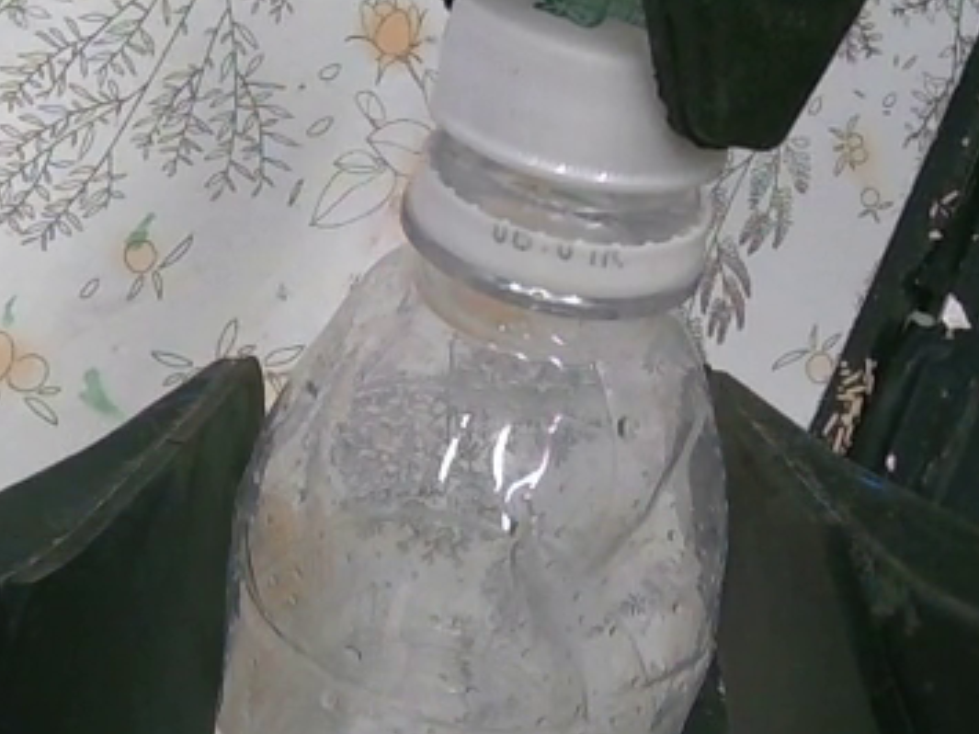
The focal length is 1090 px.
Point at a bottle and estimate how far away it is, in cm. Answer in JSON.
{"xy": [481, 547], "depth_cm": 10.7}
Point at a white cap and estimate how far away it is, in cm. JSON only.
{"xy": [547, 92], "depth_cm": 9.5}
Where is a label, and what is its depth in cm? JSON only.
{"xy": [572, 1], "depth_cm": 10.2}
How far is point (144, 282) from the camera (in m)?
0.273
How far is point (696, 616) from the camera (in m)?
0.118
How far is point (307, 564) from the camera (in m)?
0.112
